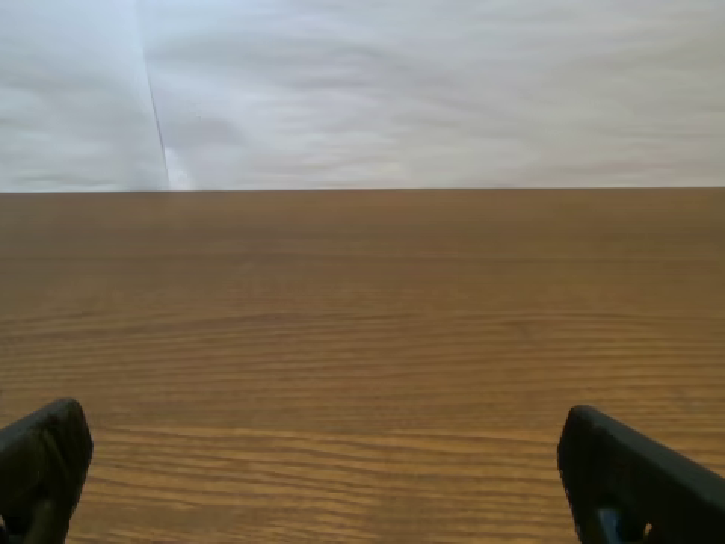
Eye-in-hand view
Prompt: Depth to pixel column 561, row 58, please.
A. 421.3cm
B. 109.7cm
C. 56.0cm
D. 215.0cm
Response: C. 56.0cm

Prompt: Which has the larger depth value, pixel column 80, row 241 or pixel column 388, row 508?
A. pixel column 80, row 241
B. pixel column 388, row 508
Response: A. pixel column 80, row 241

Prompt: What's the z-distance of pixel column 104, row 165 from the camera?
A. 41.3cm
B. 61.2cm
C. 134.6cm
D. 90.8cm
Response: B. 61.2cm

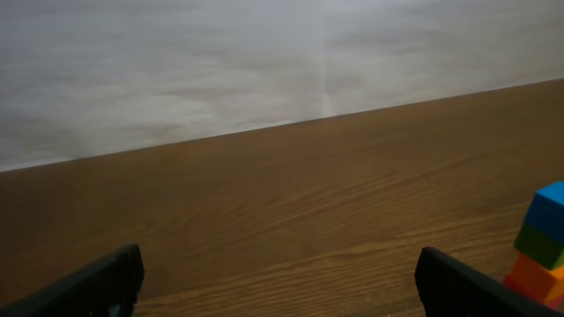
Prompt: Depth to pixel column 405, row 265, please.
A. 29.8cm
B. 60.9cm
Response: A. 29.8cm

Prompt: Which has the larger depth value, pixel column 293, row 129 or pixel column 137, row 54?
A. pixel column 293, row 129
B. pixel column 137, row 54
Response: A. pixel column 293, row 129

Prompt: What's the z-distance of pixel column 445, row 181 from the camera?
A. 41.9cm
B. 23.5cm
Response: A. 41.9cm

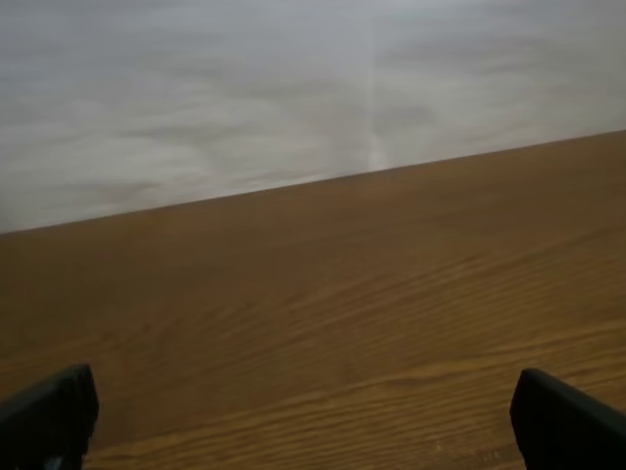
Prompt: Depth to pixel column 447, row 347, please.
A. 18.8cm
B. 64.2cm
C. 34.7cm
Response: C. 34.7cm

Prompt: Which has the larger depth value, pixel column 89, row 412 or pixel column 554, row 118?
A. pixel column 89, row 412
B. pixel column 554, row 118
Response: B. pixel column 554, row 118

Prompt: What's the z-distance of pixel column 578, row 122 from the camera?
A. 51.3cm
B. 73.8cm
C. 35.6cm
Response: B. 73.8cm

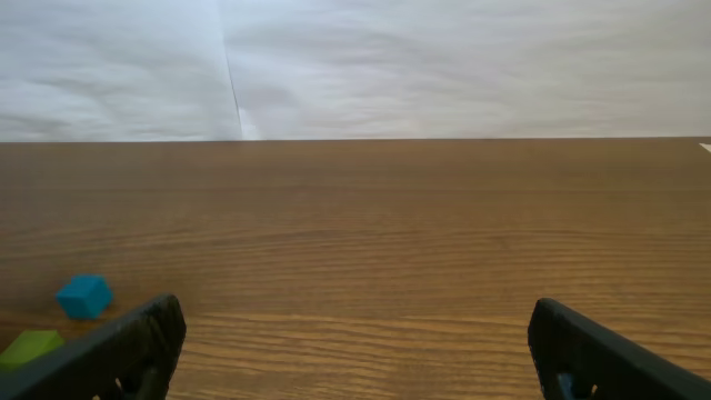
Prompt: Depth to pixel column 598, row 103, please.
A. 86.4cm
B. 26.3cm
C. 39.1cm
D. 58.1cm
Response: D. 58.1cm

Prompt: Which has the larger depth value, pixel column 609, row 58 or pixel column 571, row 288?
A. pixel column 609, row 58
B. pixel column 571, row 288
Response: A. pixel column 609, row 58

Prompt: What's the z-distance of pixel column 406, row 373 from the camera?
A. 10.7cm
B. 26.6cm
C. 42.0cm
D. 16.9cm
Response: B. 26.6cm

